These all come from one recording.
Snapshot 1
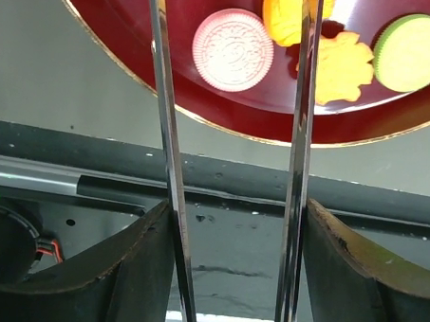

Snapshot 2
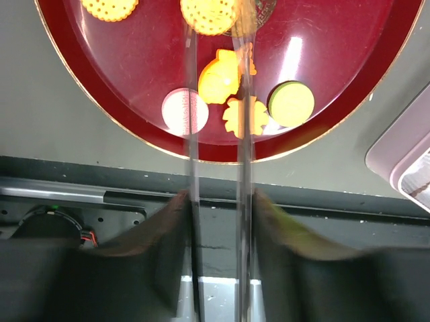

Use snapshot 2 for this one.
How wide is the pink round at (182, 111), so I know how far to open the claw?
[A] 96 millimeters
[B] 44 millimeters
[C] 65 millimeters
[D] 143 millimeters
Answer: [B] 44 millimeters
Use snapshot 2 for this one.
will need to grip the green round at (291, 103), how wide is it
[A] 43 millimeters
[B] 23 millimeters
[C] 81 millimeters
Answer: [A] 43 millimeters
